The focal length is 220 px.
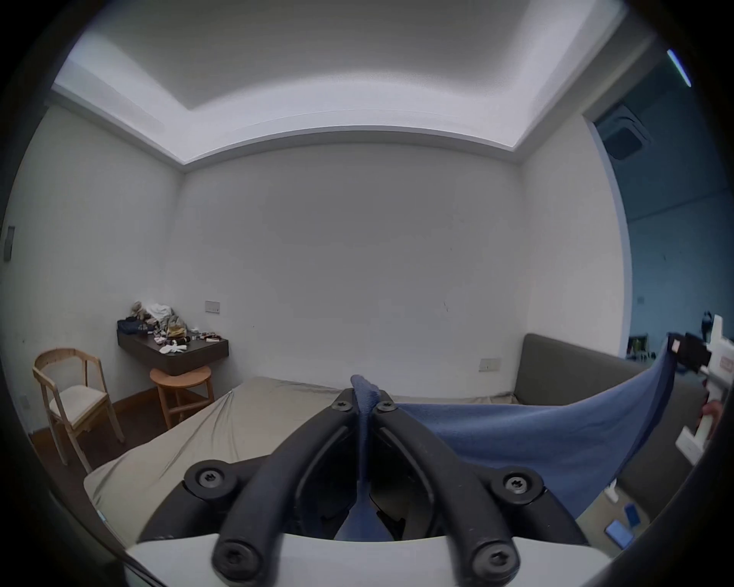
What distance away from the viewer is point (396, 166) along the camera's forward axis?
1.421 metres

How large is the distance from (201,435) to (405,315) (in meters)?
1.367

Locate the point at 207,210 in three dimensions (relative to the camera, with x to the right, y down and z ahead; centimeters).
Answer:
(-146.4, -77.2, 154.2)

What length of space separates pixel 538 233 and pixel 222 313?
251.5 centimetres

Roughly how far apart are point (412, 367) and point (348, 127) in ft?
5.887

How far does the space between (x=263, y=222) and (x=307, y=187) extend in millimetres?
432

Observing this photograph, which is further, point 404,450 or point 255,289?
point 255,289

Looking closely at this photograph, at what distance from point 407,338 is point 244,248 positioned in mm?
1398

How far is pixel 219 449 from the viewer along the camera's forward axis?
64.0 cm

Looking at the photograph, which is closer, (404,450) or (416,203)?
(404,450)

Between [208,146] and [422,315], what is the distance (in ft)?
8.414

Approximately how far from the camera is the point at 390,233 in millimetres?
1421

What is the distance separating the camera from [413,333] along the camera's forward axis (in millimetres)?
1406

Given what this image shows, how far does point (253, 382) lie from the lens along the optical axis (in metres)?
1.363

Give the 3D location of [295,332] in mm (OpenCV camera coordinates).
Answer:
(-505, 268, 1468)

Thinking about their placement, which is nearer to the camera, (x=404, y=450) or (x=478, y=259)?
(x=404, y=450)

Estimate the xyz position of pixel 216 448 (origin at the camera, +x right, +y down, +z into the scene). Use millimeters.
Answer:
(-653, 671, 636)

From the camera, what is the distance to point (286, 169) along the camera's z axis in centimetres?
148.3

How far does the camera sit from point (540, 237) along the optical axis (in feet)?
3.928

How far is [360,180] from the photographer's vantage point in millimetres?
1439

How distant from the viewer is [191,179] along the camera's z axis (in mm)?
1569
